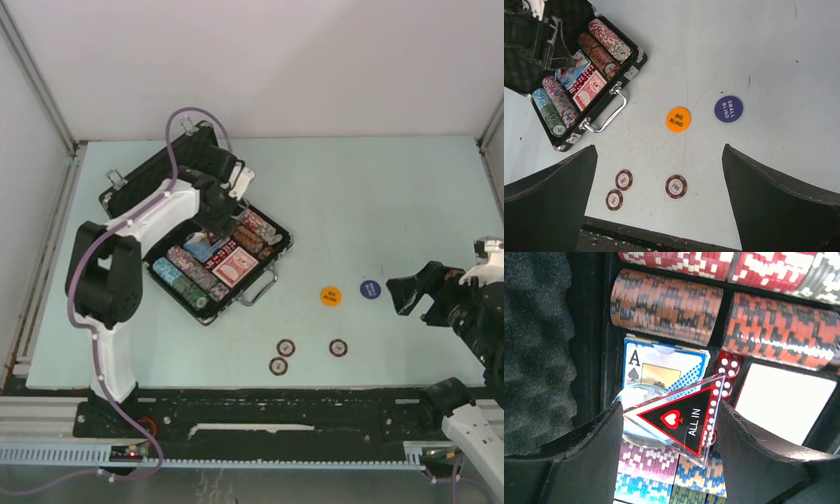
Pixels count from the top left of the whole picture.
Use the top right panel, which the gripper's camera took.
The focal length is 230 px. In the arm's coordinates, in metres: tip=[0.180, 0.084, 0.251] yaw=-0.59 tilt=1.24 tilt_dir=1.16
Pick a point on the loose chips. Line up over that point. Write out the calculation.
Loose chips: at (623, 179)
Spot straight below the gripper: (731, 177)
Offset right in the image ≈ -0.206 m
Offset up in the image ≈ 0.002 m
Image right, in the arm's axes = (cos(yaw), sin(yaw)) = (cos(-0.59), sin(-0.59)) = (0.831, -0.556)
Image up, in the arm's axes = (-sin(yaw), cos(yaw)) = (0.556, 0.831)
Move = offset right × image right + offset up × image up = -0.206 × (0.831, -0.556) + 0.002 × (0.556, 0.831) = (-0.170, 0.116) m
Target = tip + move = (0.180, 0.084) + (-0.170, 0.116) = (0.010, 0.200) m
Distance to move = √((-0.170)² + 0.116²) = 0.206 m
Lined up to begin with (within 0.02 m)? 0.206 ≥ 0.02, so no
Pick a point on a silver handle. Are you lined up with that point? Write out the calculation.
Silver handle: at (616, 112)
Spot straight below the gripper: (731, 177)
Offset right in the image ≈ -0.229 m
Offset up in the image ≈ 0.145 m
Image right, in the arm's axes = (cos(yaw), sin(yaw)) = (cos(-0.59), sin(-0.59)) = (0.831, -0.556)
Image up, in the arm's axes = (-sin(yaw), cos(yaw)) = (0.556, 0.831)
Move = offset right × image right + offset up × image up = -0.229 × (0.831, -0.556) + 0.145 × (0.556, 0.831) = (-0.110, 0.248) m
Target = tip + move = (0.180, 0.084) + (-0.110, 0.248) = (0.070, 0.332) m
Distance to move = √((-0.110)² + 0.248²) = 0.271 m
Lined up (within 0.02 m)? 0.271 ≥ 0.02, so no
